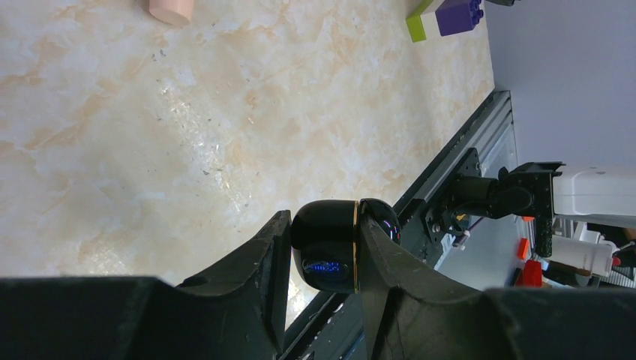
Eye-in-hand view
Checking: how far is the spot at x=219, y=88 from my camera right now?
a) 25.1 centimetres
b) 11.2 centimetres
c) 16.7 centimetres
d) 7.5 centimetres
a
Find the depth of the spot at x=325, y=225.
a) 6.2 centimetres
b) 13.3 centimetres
b
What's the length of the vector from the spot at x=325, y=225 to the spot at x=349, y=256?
1.6 centimetres
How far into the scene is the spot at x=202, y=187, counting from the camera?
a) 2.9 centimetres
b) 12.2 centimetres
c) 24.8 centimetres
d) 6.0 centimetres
c
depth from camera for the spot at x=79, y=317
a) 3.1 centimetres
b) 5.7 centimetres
a
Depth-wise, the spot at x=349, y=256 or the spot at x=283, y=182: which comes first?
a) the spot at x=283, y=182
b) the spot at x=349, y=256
b
